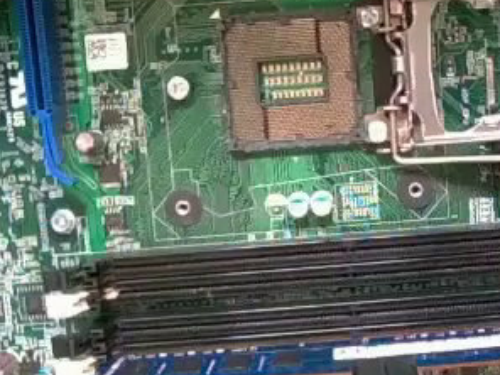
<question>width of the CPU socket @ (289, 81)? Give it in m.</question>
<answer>0.040 m.</answer>
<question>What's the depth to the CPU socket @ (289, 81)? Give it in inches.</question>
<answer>8.3 in.</answer>
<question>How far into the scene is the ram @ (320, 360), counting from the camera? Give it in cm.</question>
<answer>19.4 cm.</answer>
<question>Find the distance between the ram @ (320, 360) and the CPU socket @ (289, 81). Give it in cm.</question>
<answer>8.6 cm.</answer>
